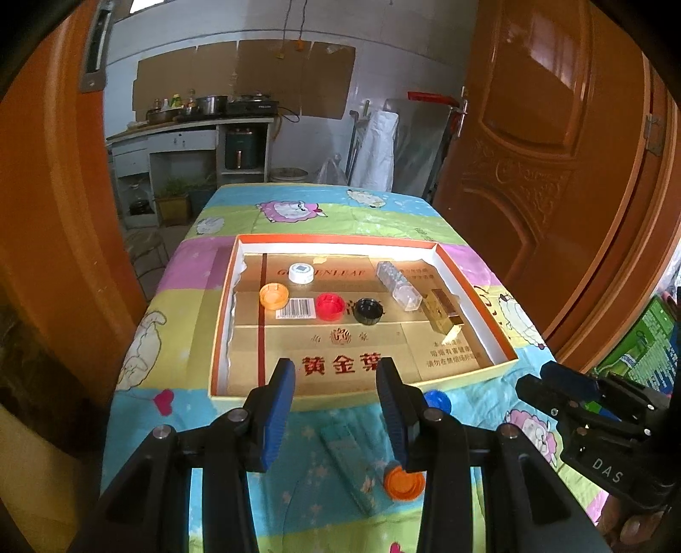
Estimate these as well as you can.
> Width across the orange cap at (273,294), please. In millimeters, please. Reply in plain English.
Maybe 31 mm.
> Can you tell how far the orange cap at (273,294) is from the camera? In millimeters, please. Reply in plain English.
The orange cap at (273,294) sits about 269 mm away.
> Calculate the distance from the orange cap at (273,294) to the white cap at (301,273). In millimeters, please. Reply in plain English.
Approximately 50 mm.
> What's the distance from my viewpoint to the white cap at (301,273)? In millimeters, please. Reply in plain English.
Somewhere near 304 mm.
